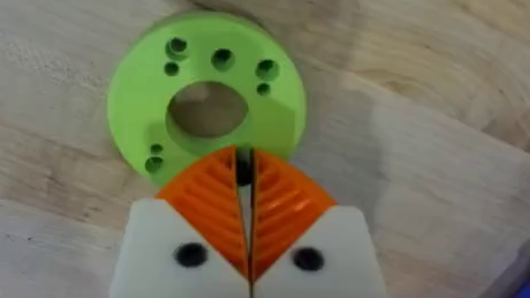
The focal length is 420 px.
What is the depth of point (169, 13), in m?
0.183
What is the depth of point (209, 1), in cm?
18.2
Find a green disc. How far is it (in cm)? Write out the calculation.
Pixel: (204, 46)
Endpoints: (109, 113), (298, 71)
Apparent size = √((298 - 109)² + (113 - 71)²) = 194 px
Real size ≈ 8.4 cm
Depth = focal length · real size / apparent size = 420 · 8.4 / 194 = 18.2 cm
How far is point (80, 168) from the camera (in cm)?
21.8
